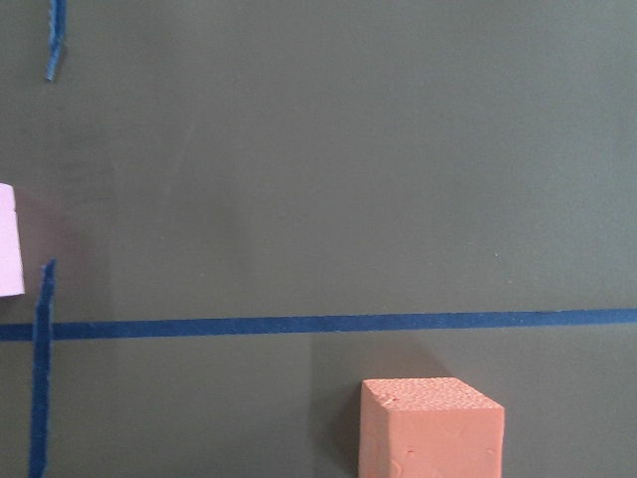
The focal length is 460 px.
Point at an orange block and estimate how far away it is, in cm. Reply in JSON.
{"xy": [433, 429], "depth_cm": 21.8}
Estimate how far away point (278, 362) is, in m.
0.27
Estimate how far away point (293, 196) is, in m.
0.28
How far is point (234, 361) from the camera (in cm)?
26.9
